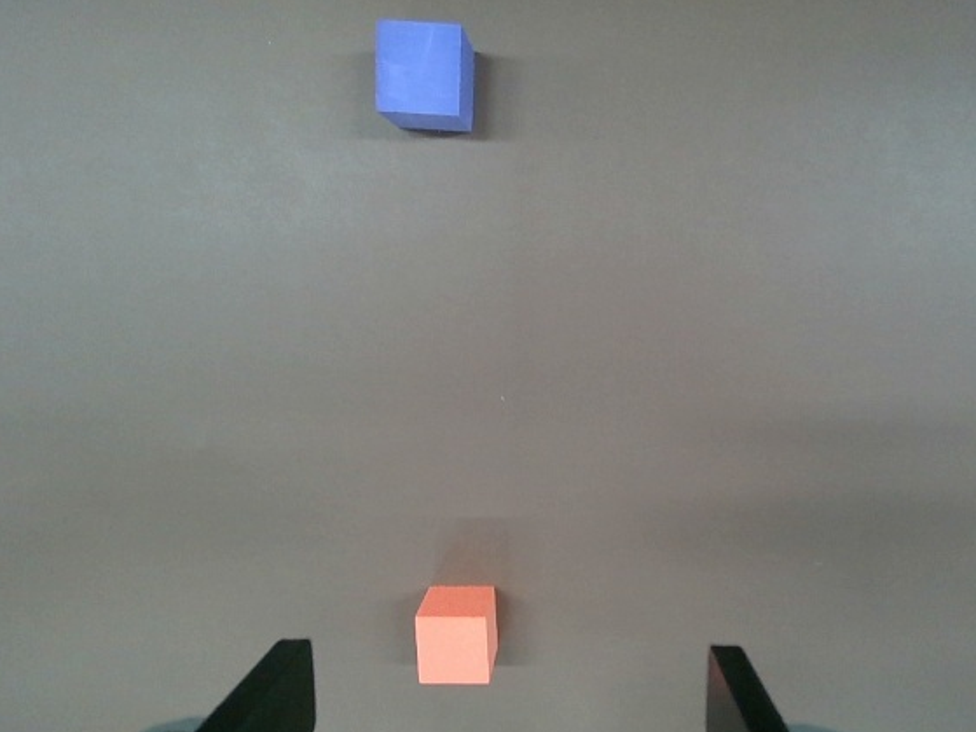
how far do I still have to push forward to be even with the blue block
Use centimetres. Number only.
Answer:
33.7
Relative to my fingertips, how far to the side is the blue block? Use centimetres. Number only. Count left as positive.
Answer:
8.2
